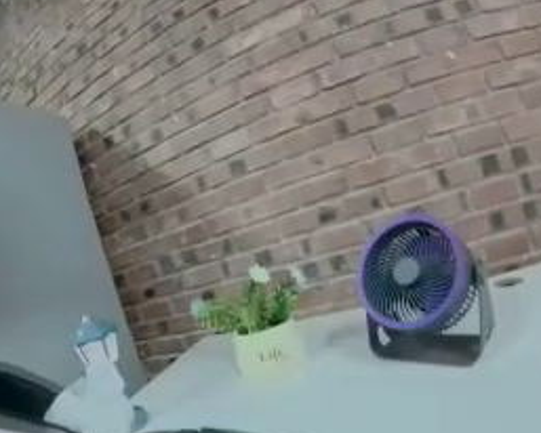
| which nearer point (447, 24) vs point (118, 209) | point (447, 24) |
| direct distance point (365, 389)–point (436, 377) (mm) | 91 |
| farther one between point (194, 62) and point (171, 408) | point (194, 62) |
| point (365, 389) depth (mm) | 374 |
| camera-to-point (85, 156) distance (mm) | 889 |
